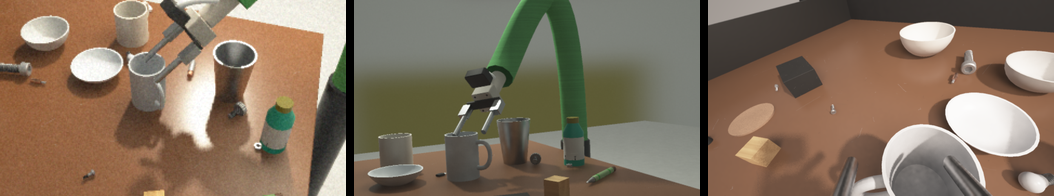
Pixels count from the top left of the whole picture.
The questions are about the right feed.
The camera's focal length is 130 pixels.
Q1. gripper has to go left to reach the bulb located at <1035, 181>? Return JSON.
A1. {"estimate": false}

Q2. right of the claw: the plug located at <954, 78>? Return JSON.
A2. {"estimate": true}

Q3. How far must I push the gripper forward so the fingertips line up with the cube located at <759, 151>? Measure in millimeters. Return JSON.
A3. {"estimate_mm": 104}

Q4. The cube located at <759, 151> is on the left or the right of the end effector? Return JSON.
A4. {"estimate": "left"}

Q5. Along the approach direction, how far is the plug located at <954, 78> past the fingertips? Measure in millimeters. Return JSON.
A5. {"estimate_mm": 213}

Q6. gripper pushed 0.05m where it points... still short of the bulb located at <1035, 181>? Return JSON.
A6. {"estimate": false}

